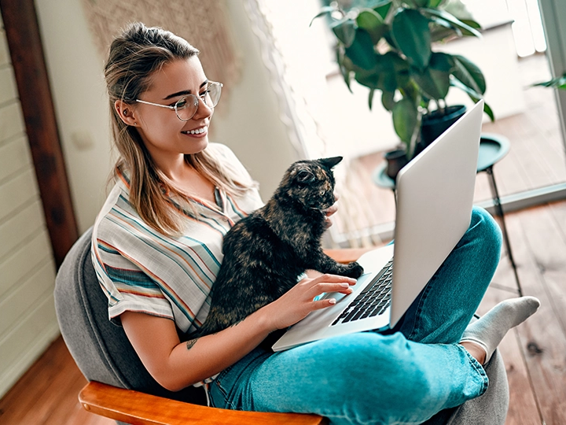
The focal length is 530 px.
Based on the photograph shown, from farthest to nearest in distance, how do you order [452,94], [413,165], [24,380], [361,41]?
[452,94], [24,380], [361,41], [413,165]

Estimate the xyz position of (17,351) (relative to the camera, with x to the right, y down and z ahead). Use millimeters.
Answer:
(-1249, 653, 2513)

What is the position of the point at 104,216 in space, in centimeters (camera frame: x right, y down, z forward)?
(-43, 1, 128)

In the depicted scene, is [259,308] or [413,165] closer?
[413,165]

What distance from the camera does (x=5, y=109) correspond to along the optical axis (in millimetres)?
2541

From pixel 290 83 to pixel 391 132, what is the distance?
2.43 feet

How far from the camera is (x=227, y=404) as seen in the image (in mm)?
1240

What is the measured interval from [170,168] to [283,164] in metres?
1.32

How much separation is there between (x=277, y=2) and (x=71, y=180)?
1.39 meters

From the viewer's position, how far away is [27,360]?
99.9 inches

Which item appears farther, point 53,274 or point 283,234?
point 53,274

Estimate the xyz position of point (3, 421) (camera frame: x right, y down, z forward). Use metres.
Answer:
(-1.14, 0.85, 2.17)

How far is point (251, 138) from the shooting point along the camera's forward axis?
2725 mm

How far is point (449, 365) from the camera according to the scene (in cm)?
109

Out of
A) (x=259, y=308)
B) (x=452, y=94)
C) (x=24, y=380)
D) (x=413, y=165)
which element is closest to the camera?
(x=413, y=165)

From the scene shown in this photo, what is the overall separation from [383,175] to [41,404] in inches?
68.4

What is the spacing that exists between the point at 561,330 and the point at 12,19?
106 inches

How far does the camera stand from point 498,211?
85.4 inches

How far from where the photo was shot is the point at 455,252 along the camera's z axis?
1.33 meters

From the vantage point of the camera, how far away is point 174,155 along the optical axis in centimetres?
148

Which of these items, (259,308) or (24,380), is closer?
(259,308)

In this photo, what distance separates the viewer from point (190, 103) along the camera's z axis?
4.35 feet

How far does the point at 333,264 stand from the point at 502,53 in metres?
2.11
